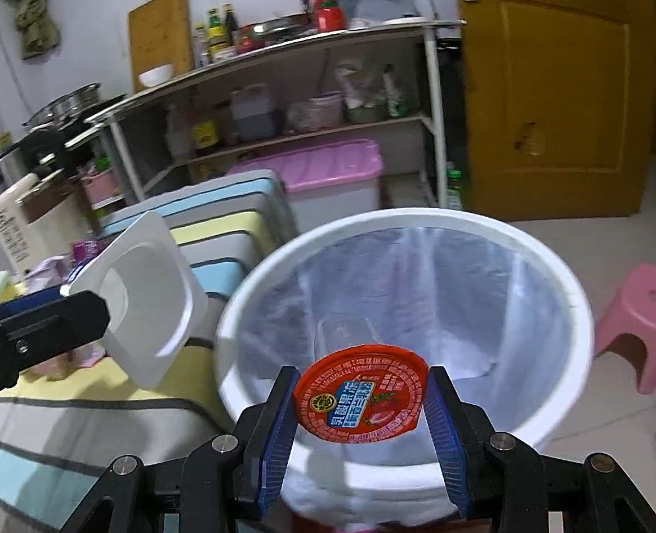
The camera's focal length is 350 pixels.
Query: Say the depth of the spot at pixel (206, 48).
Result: I'd say 1.123 metres.
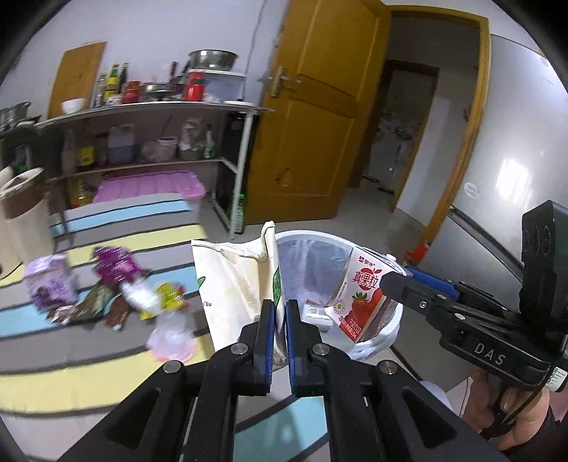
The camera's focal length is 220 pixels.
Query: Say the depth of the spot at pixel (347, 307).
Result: I'd say 0.180 metres.
